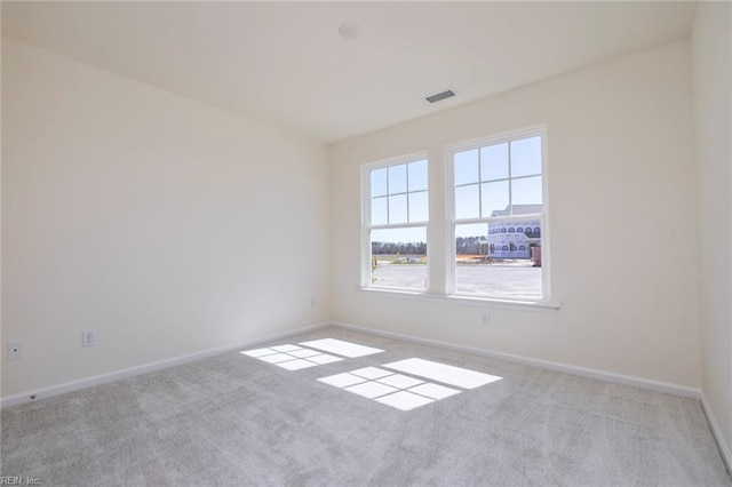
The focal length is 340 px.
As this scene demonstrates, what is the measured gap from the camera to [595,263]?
281 cm

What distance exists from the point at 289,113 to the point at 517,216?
2.64 meters

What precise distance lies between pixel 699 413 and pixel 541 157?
2.19 metres

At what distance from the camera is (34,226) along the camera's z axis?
98.9 inches

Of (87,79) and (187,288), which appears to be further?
(187,288)

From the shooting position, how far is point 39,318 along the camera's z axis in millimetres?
2520

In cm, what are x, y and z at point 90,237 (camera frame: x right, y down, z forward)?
(-225, -5, 277)

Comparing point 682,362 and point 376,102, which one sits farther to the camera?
point 376,102

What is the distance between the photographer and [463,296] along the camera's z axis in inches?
142

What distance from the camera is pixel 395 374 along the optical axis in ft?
9.55

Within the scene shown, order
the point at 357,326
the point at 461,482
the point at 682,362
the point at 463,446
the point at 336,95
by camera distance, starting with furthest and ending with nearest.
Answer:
the point at 357,326
the point at 336,95
the point at 682,362
the point at 463,446
the point at 461,482

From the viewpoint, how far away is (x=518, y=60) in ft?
8.93

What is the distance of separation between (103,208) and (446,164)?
3266mm

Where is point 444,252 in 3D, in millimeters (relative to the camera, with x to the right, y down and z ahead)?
(866, 95, 3744)

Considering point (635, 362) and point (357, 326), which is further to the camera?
point (357, 326)

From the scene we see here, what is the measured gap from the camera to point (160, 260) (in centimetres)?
317

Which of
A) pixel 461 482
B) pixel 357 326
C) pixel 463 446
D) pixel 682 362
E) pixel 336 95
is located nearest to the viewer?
pixel 461 482

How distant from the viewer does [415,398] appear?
8.04 feet

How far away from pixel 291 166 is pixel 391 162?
1.29 meters

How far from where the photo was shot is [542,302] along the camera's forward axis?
10.1 feet

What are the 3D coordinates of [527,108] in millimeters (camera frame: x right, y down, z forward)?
(1510, -1264, 3160)

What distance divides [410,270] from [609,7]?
2902 mm

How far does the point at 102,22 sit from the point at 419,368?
3498 millimetres
